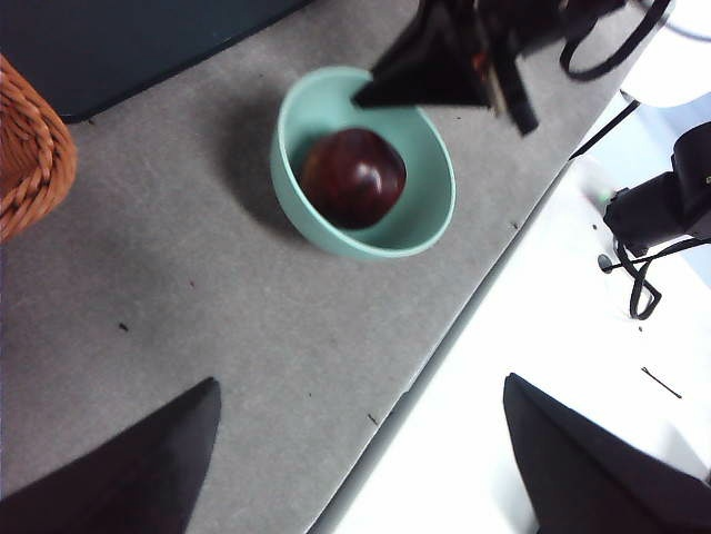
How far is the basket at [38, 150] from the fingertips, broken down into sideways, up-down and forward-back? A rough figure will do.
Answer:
14 centimetres left, 4 centimetres up and 12 centimetres forward to reach the basket.
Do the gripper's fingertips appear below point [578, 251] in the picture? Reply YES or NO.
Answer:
YES.
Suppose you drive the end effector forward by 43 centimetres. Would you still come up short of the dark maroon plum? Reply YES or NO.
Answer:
NO
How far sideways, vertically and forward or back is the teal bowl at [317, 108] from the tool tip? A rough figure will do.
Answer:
The move is 3 centimetres left, 5 centimetres up and 23 centimetres forward.
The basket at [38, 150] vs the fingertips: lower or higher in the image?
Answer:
The basket at [38, 150] is higher in the image.
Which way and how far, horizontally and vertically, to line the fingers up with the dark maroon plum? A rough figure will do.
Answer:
1 centimetre left and 2 centimetres up in the gripper's frame.
